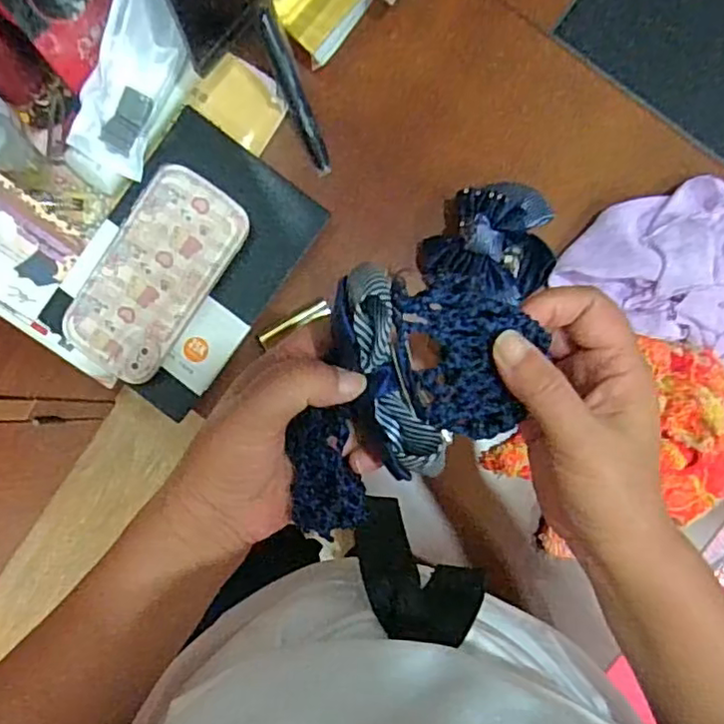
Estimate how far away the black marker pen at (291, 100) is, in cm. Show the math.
Opposite edges: (262, 7), (323, 175)
Physical span across the line of sight ≈ 13.8 cm
Apparent span = √((323 − 262)² + (175 − 7)²) = 179 px
Focal length ≈ 640 px
Distance = focal length × physical span / apparent span = 640 × 13.8 / 179 = 49.3 cm
